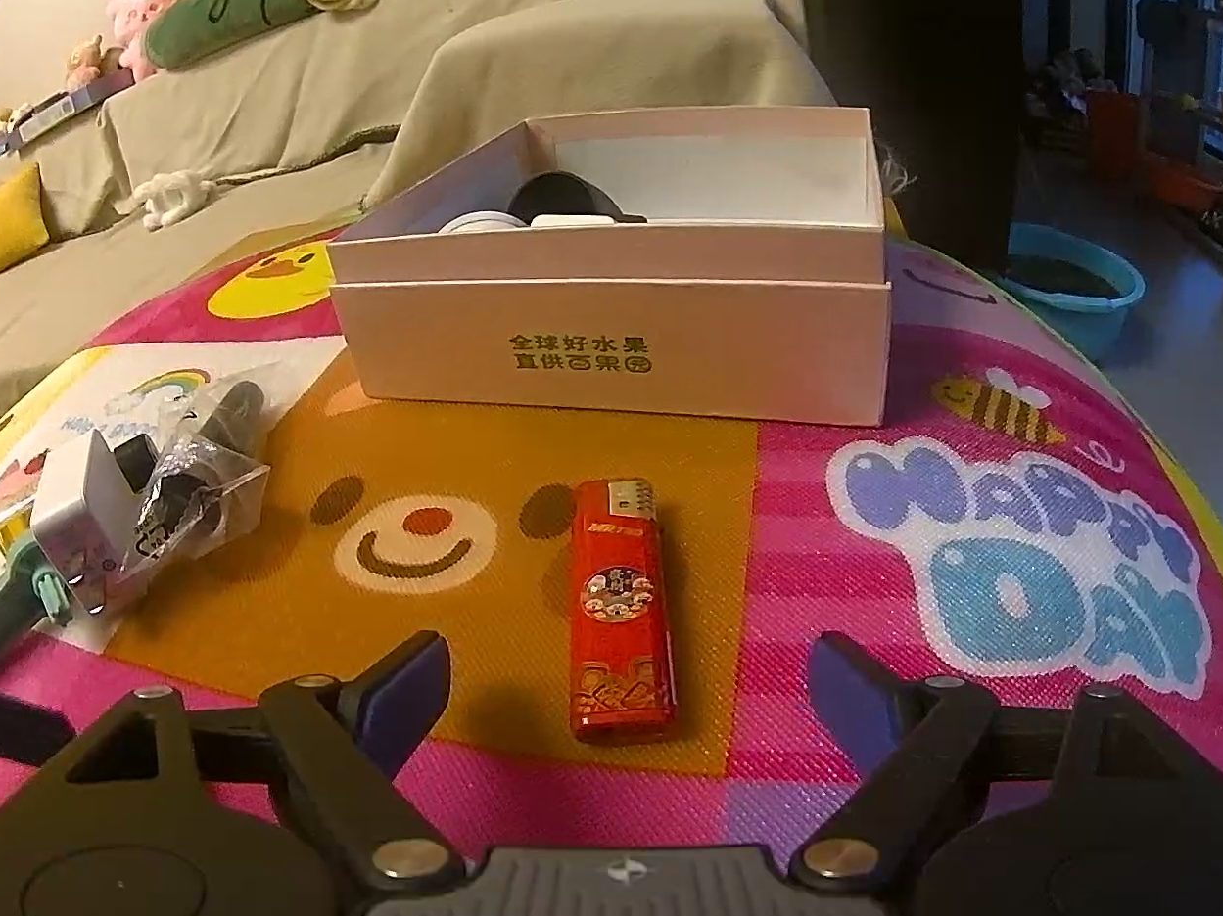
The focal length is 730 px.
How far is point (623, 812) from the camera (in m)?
0.141
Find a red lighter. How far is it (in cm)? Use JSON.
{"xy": [624, 692], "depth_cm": 15.3}
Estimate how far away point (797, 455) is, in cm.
22.6
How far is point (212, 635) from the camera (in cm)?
18.9
